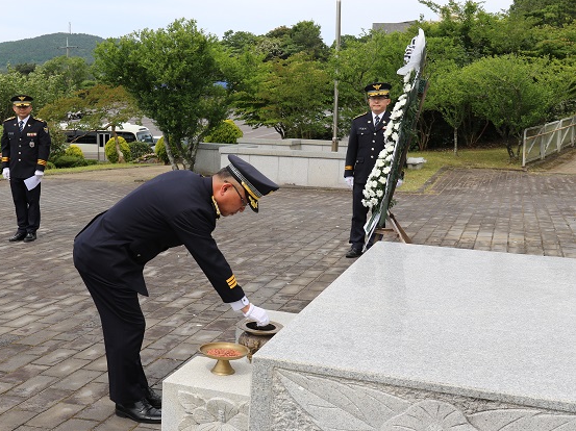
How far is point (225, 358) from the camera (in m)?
3.711
